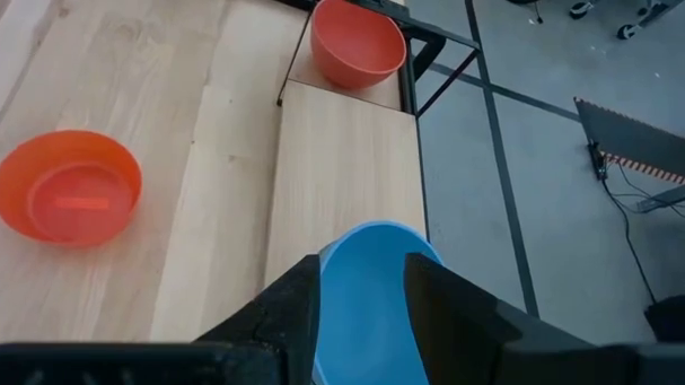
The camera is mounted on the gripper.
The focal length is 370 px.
<question>Based on the photo, which is closer to the gripper's fingertips: the blue bowl near (375,295) or the orange bowl near (67,185)?</question>
<answer>blue bowl</answer>
<question>Which way does the bare pale board near (347,169) have to go in the picture to reach the blue bowl near (375,295)? Up or down?</question>
<answer>down</answer>
<question>which way does the orange bowl near (67,185) need to move to get to the bare pale board near (347,169)? left or right?</question>
<answer>right</answer>
